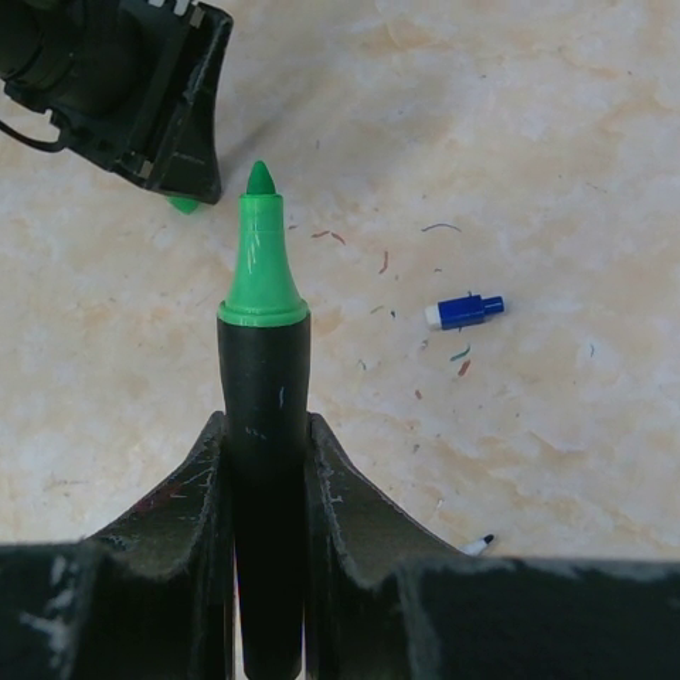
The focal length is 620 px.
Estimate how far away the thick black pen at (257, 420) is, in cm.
11.0
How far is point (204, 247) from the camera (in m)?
0.402
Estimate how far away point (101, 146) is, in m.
0.328
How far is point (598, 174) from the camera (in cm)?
33.7
